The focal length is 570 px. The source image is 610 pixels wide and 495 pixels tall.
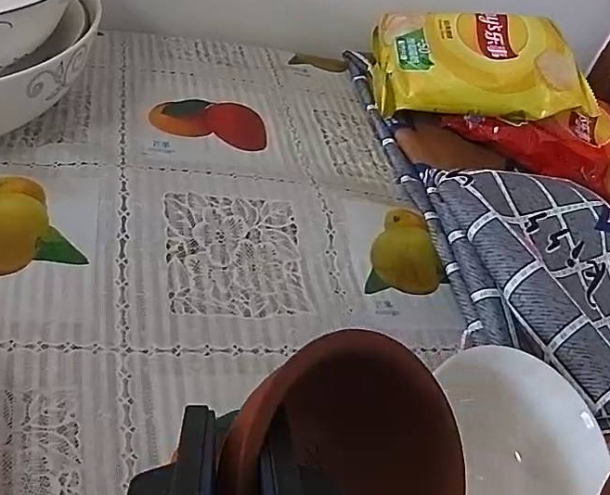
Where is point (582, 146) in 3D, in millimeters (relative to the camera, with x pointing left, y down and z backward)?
(-242, -88, -449)

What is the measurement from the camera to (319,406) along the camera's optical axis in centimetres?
13.7

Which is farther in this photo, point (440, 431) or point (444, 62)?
point (444, 62)

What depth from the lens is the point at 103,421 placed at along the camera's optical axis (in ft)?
0.76

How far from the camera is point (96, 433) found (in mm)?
227

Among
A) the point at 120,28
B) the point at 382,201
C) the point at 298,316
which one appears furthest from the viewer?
the point at 120,28

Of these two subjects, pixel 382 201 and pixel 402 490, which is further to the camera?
pixel 382 201

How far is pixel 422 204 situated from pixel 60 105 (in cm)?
25.7

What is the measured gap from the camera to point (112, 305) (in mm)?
271

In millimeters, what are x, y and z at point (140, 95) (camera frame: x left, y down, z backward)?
(115, -109, -386)

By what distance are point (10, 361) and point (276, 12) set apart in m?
0.38

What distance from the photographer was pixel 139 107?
1.232ft

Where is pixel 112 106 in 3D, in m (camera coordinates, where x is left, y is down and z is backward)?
(0.130, -0.099, -0.369)

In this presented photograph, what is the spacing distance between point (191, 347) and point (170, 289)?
3.5 centimetres

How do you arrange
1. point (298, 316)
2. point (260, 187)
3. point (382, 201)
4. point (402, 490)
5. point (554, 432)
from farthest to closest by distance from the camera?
point (382, 201) > point (260, 187) > point (298, 316) > point (554, 432) > point (402, 490)

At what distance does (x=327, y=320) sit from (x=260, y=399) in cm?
20.4

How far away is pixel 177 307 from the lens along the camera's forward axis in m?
0.28

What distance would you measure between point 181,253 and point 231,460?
213 mm

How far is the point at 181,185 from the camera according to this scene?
0.34 m

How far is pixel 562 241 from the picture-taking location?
1.233 feet

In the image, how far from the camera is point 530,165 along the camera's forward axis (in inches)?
18.27

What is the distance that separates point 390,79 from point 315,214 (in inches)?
5.68

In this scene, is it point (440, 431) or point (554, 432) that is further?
point (554, 432)
